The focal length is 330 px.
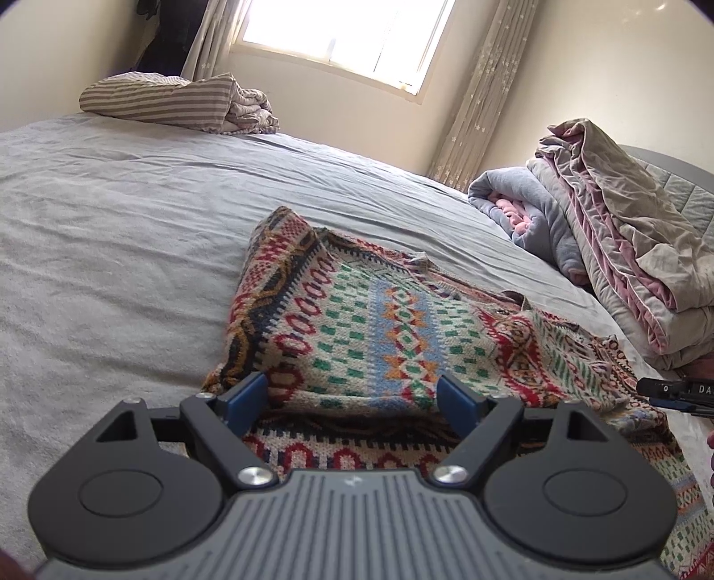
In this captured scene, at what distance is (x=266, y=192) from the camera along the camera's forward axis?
443 millimetres

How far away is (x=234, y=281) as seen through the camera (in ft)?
0.772

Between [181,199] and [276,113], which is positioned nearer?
[181,199]

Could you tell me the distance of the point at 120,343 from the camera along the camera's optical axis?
14.5cm

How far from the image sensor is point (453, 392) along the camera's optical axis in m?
0.124

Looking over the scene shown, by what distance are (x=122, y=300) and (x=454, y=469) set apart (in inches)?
7.95

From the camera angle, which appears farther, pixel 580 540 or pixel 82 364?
pixel 82 364

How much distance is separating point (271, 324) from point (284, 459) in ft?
0.243

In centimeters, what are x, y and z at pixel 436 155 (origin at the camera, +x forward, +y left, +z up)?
(220.5, -61.2, 105.4)

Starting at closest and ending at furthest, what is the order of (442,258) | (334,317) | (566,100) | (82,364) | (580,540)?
(580,540) → (82,364) → (334,317) → (442,258) → (566,100)

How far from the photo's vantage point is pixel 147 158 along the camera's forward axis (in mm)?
430

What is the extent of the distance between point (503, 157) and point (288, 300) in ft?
7.589

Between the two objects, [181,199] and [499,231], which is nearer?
[181,199]

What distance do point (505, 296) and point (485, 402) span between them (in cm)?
33.9

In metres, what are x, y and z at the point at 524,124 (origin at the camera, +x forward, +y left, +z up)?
(1.793, -1.161, 1.184)

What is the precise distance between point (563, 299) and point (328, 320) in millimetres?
530

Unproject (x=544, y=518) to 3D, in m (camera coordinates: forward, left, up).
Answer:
(0.042, -0.034, -0.039)

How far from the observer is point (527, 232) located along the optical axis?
31.59 inches

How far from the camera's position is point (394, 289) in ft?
0.891

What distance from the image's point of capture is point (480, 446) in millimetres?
70

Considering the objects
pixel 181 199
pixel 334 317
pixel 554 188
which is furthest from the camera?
pixel 554 188

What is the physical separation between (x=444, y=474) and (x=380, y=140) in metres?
2.374

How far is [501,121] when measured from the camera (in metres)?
2.018
